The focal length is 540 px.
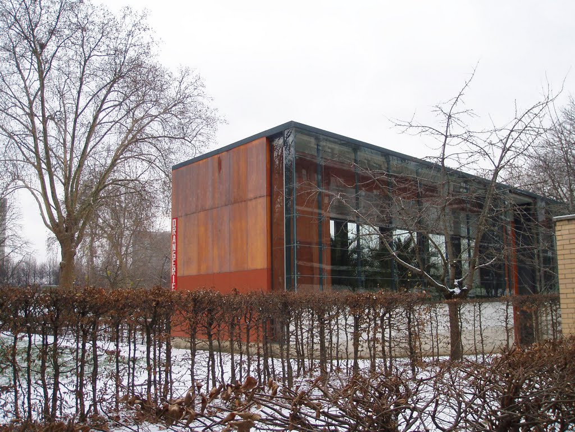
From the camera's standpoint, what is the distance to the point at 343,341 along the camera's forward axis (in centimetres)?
1219

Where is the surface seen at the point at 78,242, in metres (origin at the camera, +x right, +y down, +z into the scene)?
(-9.74, 1.22, 25.39)

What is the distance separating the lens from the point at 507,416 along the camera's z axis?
3049 mm

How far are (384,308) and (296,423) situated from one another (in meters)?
8.00

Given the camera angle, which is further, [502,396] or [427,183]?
[427,183]

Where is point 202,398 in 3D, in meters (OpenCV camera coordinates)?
(-0.40, 0.85, 2.54)

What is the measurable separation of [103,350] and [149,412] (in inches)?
192

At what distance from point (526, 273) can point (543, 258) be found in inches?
51.8

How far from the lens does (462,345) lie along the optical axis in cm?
1278

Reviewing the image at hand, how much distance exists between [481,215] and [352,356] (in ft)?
13.9

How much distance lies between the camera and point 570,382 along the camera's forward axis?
333 centimetres

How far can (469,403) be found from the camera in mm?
3002

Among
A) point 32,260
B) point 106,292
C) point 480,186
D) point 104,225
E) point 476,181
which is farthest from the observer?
point 32,260

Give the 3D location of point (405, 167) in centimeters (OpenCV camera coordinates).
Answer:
(428, -175, 1977)

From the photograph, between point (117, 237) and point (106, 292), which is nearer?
point (106, 292)

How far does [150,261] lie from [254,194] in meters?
34.3

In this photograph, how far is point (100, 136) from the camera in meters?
26.0

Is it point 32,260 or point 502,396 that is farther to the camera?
point 32,260

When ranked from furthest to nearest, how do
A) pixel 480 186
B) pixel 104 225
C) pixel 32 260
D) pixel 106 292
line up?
pixel 32 260, pixel 104 225, pixel 480 186, pixel 106 292

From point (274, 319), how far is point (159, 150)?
59.0ft

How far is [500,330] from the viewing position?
14148mm

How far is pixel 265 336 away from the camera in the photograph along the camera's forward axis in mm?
9305

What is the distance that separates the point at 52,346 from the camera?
6746mm
